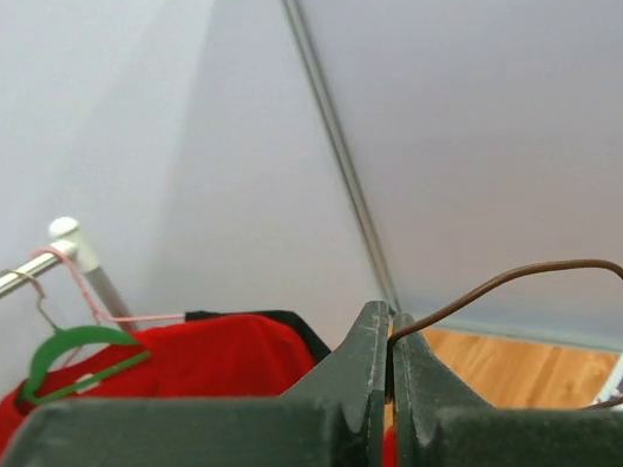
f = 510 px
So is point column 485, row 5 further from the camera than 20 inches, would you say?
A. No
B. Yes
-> B. Yes
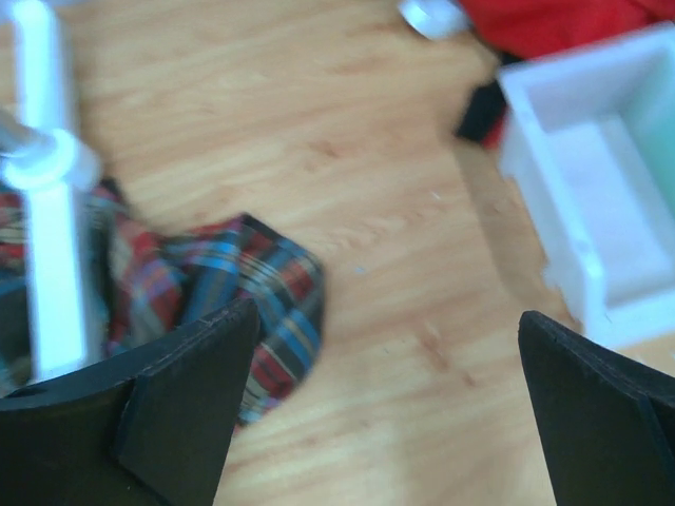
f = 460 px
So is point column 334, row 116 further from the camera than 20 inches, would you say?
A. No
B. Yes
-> A. No
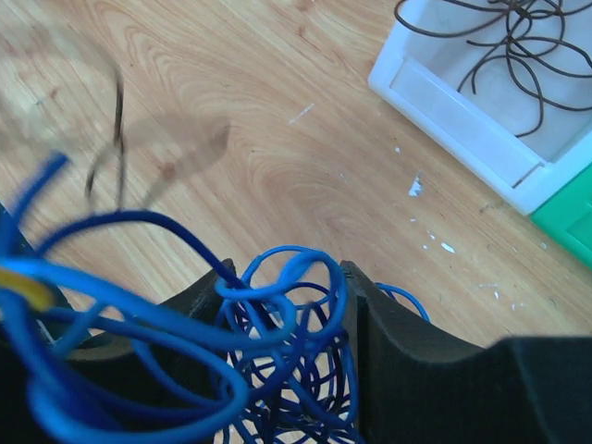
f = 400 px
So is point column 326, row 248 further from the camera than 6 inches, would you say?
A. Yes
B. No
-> A. Yes
